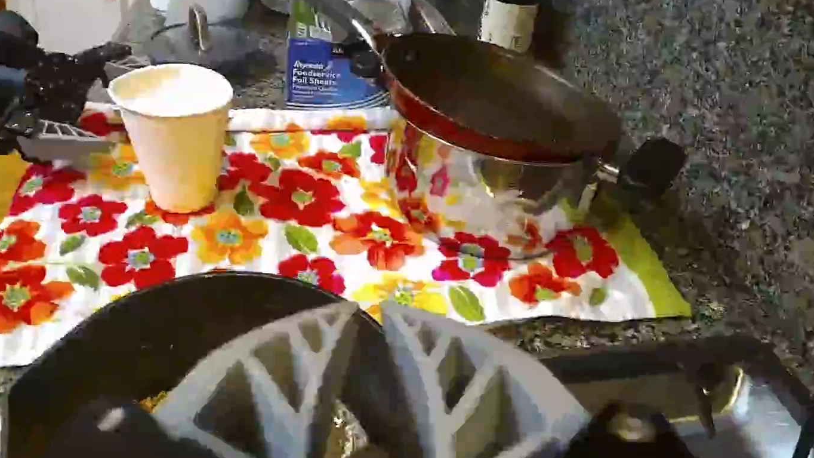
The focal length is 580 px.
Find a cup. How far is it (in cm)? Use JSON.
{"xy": [179, 137], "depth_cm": 43.8}
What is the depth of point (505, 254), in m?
0.470
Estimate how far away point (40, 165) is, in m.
0.531
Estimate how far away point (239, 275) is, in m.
0.276
